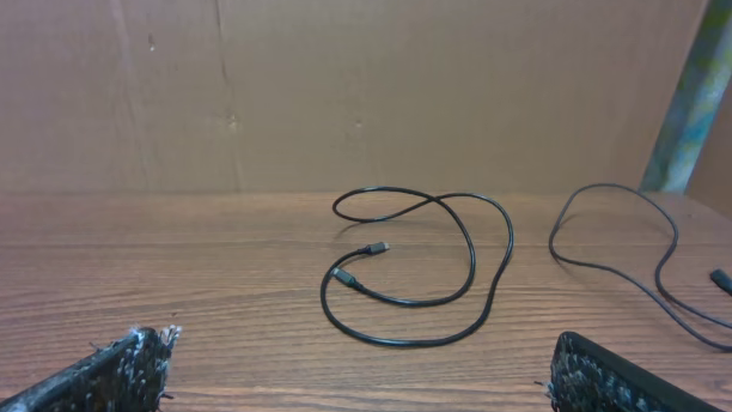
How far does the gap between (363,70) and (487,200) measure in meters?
0.27

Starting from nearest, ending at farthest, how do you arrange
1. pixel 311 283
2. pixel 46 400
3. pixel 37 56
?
pixel 46 400
pixel 311 283
pixel 37 56

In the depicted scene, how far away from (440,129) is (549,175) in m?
0.20

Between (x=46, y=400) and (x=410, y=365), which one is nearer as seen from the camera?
(x=46, y=400)

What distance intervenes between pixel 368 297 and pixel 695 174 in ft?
1.97

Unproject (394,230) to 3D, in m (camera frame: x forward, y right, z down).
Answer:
(0.526, 0.038, 0.033)

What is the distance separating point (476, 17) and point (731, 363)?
1.549 feet

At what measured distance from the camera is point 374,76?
1.861 feet

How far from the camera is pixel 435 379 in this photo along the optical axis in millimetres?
309

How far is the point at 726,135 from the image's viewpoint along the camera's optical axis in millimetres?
577

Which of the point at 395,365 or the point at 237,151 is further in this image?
the point at 237,151

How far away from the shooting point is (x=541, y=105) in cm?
58.9

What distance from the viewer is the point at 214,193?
63.3cm

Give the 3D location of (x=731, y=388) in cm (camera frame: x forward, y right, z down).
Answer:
(30.3, 28.6, 14.3)

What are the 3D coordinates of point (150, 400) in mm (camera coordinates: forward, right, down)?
(83, -47, 42)

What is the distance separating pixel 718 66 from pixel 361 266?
1.998 feet

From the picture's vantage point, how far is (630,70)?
1.868ft

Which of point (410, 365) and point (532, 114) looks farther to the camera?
point (532, 114)

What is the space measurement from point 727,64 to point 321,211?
0.64 metres

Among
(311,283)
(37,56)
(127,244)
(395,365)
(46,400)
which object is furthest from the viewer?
(37,56)

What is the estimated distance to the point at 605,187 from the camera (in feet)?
2.13

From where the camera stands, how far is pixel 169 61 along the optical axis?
554mm

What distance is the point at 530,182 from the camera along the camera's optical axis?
0.64 metres
